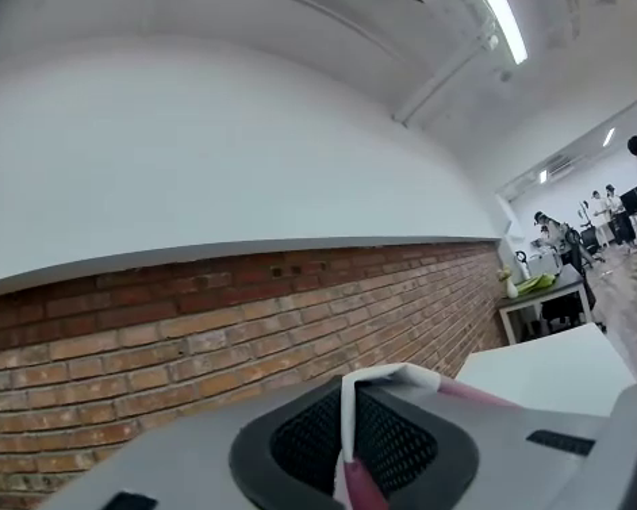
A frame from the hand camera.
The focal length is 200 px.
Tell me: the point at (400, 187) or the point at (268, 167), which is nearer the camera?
the point at (268, 167)
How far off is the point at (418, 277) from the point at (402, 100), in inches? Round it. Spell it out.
eighty-six inches
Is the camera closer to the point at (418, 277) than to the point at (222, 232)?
no
